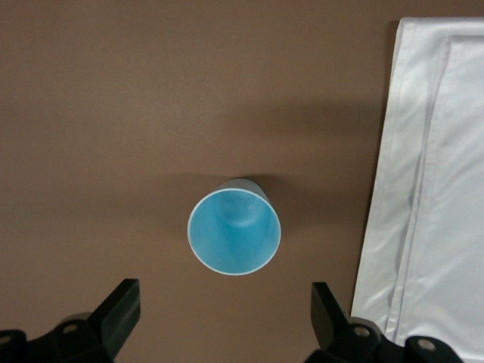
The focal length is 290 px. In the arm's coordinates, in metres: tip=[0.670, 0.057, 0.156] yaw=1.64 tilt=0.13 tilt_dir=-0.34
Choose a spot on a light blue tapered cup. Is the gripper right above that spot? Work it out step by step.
Light blue tapered cup: at (234, 226)
Where the gripper would land: (242, 211)
Gap right in the picture ~ -0.009 m
Gap up in the picture ~ -0.016 m
Picture right, in the arm's axes = (cos(yaw), sin(yaw)) = (cos(1.64), sin(1.64)) = (-0.069, 0.998)
Picture up, in the arm's axes = (-sin(yaw), cos(yaw)) = (-0.998, -0.069)
Move = gap right * picture right + gap up * picture up = -0.009 * (-0.069, 0.998) + (-0.016) * (-0.998, -0.069) = (0.017, -0.008) m
New position = tip + move = (0.670, 0.057) + (0.017, -0.008) = (0.687, 0.049) m
Distance to move = sqrt(0.017**2 + (-0.008)**2) = 0.019 m
Lined up (within 0.02 m)? 0.019 < 0.02, so yes
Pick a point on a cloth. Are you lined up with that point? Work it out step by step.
Cloth: at (420, 283)
Where the gripper would land: (242, 211)
Gap right in the picture ~ 0.200 m
Gap up in the picture ~ -0.085 m
Picture right, in the arm's axes = (cos(yaw), sin(yaw)) = (cos(1.64), sin(1.64)) = (-0.069, 0.998)
Picture up, in the arm's axes = (-sin(yaw), cos(yaw)) = (-0.998, -0.069)
Move = gap right * picture right + gap up * picture up = 0.200 * (-0.069, 0.998) + (-0.085) * (-0.998, -0.069) = (0.071, 0.205) m
New position = tip + move = (0.670, 0.057) + (0.071, 0.205) = (0.741, 0.262) m
Distance to move = sqrt(0.071**2 + 0.205**2) = 0.217 m
Lined up (within 0.02 m)? 0.217 >= 0.02, so no
